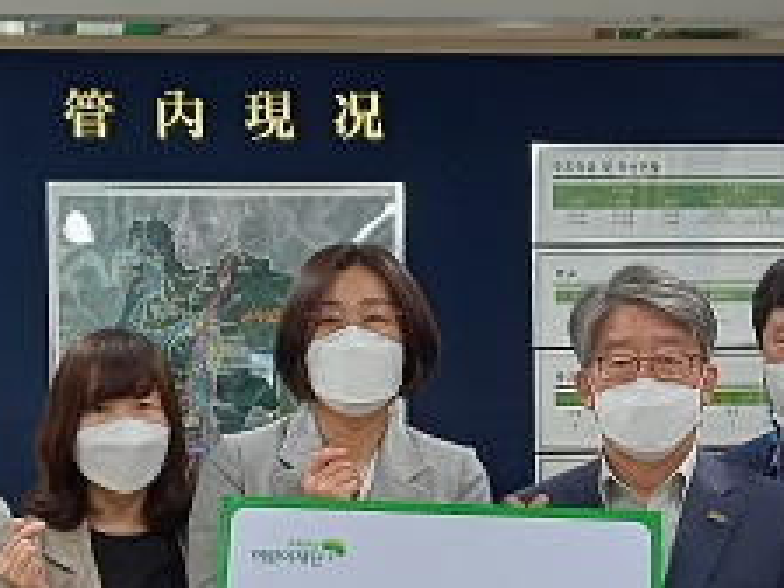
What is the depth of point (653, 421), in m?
2.078
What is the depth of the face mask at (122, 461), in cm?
231.0
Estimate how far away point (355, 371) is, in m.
2.208
